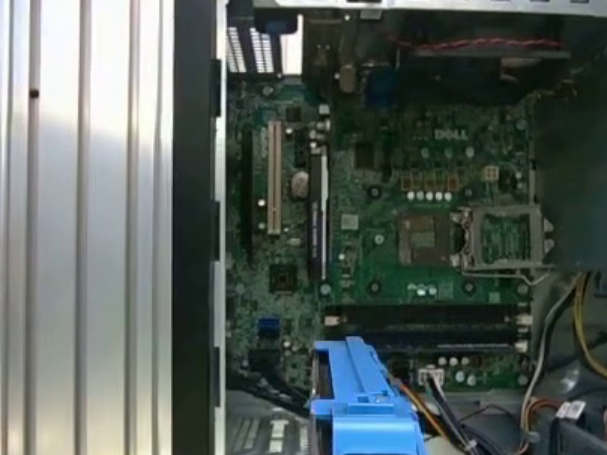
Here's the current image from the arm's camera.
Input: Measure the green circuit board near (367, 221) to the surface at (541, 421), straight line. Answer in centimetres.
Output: 19.9
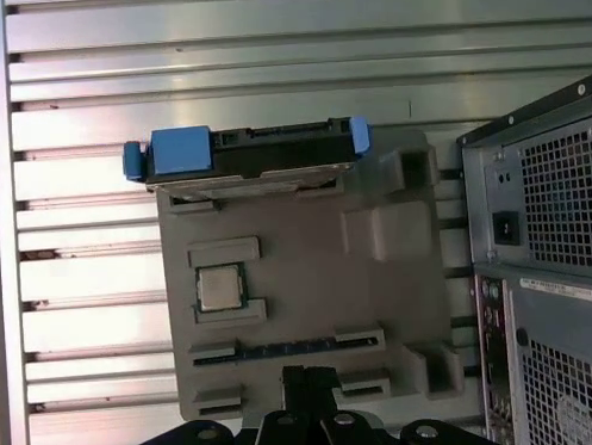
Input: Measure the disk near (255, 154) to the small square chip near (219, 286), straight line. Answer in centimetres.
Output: 16.2
